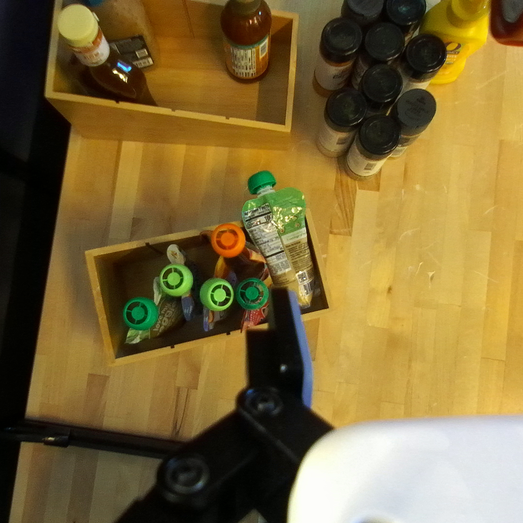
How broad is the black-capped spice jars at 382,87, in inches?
1.7
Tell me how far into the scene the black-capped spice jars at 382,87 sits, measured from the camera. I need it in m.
0.551
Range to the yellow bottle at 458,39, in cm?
55.4
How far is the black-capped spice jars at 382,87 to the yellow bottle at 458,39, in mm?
98
